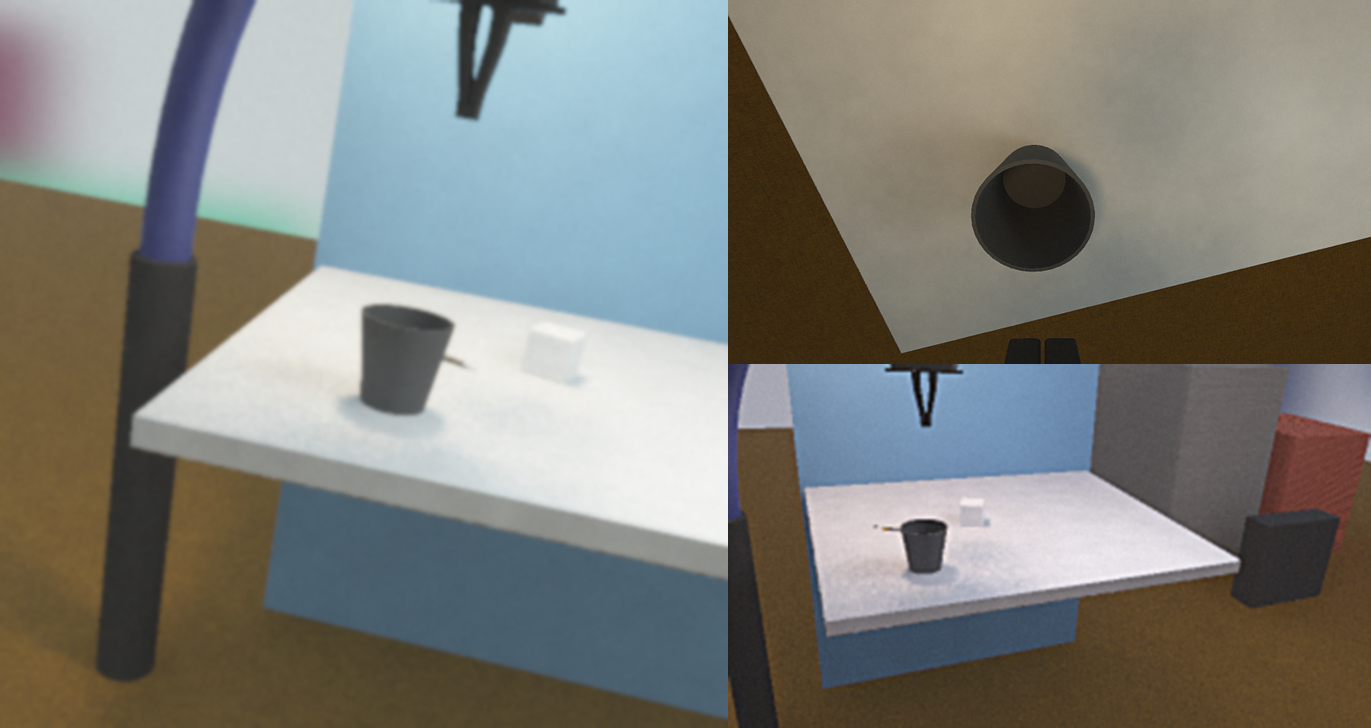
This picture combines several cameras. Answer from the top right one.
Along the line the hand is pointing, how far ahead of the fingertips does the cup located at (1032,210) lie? 0.255 meters
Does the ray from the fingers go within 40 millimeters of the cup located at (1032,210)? no
